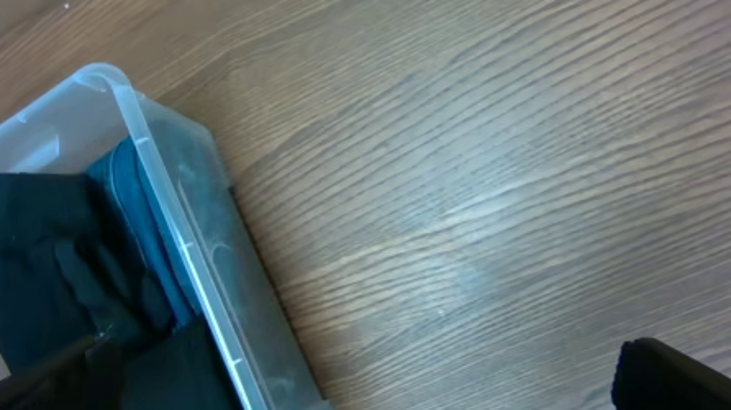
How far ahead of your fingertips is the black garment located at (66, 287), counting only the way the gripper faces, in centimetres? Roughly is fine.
25 cm.
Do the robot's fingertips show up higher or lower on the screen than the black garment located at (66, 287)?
Lower.
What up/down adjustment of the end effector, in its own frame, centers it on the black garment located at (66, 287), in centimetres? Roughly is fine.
Down by 17 cm.
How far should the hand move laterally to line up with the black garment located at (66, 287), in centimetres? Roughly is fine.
Left by 23 cm.
